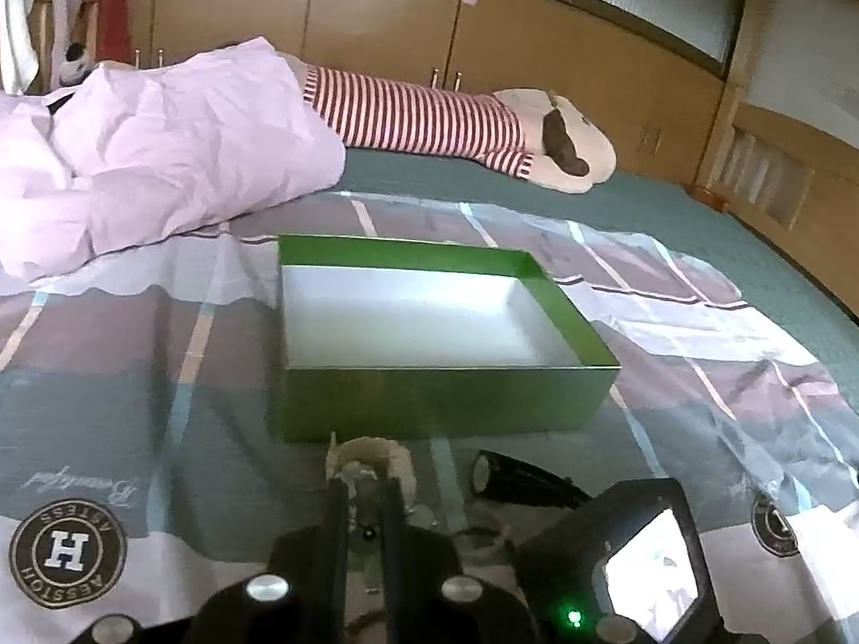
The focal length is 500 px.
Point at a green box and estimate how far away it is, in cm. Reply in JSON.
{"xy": [402, 338], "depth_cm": 48.0}
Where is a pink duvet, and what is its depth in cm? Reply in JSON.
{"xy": [149, 154], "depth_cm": 53.5}
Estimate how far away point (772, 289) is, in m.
0.852
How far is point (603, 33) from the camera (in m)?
1.090
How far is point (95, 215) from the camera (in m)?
0.467
